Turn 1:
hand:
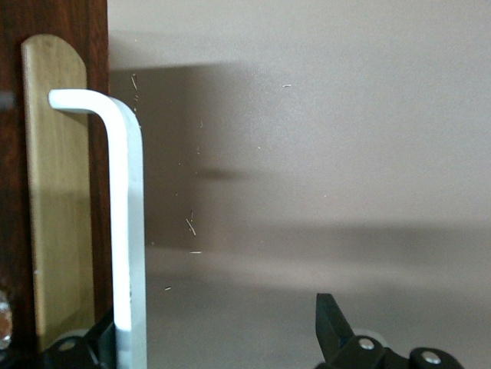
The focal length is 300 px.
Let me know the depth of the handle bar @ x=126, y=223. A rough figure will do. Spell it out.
Eleven centimetres.
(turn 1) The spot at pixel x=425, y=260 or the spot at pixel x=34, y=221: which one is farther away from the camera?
The spot at pixel x=425, y=260.
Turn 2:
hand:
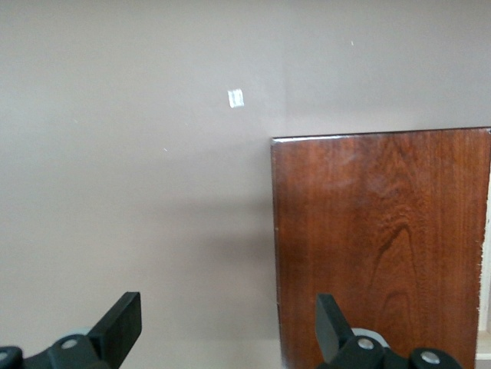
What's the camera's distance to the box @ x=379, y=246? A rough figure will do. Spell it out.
Thirty-seven centimetres.
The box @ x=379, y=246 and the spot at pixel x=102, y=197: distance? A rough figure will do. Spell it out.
Fifty-one centimetres.
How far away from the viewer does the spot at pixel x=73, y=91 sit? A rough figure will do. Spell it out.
Fifty-seven centimetres.
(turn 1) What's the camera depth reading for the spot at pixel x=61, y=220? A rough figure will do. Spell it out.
Thirteen centimetres.
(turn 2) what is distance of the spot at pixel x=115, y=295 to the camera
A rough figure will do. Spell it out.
Sixty-three centimetres.
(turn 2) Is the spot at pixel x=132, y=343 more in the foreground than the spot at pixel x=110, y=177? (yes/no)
Yes.
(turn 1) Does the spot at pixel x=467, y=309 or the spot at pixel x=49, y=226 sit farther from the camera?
The spot at pixel x=467, y=309.
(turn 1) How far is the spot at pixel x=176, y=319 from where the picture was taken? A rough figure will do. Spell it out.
Twenty-nine centimetres.
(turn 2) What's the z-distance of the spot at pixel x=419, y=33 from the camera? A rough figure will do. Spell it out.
Fifty-two centimetres.
